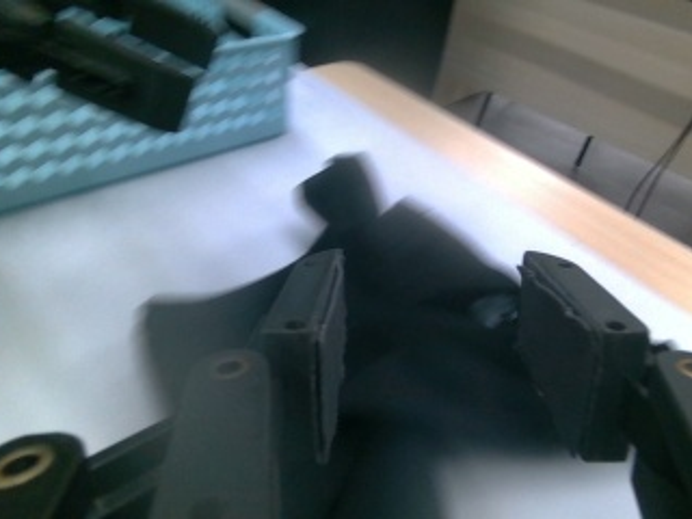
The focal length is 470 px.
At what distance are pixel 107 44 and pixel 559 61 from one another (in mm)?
1441

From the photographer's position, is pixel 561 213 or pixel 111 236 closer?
pixel 111 236

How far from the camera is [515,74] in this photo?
143.8 centimetres

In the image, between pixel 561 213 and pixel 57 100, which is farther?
pixel 561 213

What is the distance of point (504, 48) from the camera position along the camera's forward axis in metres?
1.429

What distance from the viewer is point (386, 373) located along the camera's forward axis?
0.221 meters

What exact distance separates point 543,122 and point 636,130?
0.751 m

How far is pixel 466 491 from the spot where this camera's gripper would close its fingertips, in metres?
0.130

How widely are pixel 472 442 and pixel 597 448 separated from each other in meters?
0.150

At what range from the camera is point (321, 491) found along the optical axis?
0.636ft

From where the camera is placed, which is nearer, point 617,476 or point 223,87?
point 617,476

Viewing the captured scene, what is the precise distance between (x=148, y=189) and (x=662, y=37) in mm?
1305

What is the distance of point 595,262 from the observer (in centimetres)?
30.4

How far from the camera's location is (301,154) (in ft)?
1.281

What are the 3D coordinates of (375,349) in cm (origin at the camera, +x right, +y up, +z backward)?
(1.5, -4.3, -22.7)

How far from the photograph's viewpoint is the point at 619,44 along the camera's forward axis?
117.9 cm

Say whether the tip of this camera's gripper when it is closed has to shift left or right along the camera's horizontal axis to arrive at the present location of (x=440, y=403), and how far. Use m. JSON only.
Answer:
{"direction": "right", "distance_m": 0.024}

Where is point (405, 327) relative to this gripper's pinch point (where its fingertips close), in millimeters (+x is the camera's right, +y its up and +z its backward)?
(10, -27, -121)

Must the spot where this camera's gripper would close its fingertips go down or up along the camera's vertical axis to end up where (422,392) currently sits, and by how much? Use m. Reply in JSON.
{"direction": "down", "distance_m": 0.056}

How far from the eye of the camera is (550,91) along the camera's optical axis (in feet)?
4.523

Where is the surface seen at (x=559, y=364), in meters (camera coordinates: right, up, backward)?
(0.037, -0.018, -0.078)

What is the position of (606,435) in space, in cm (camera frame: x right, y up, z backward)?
(4.1, -2.8, -7.1)

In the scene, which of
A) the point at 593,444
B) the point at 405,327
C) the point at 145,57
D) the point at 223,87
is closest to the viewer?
the point at 593,444

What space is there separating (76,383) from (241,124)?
0.734 ft

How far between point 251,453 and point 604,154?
6.704 feet

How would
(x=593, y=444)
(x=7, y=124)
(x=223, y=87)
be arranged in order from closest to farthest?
(x=593, y=444) < (x=7, y=124) < (x=223, y=87)

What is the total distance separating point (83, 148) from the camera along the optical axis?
0.318 meters
